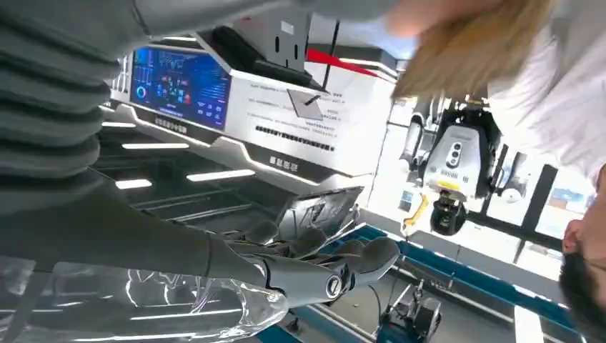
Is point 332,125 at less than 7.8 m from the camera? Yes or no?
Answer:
yes
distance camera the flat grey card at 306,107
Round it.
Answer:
approximately 2.1 m
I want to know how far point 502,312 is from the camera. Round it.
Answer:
approximately 3.4 m
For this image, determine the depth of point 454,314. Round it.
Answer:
approximately 3.4 m
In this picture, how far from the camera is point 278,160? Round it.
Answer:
approximately 5.8 m
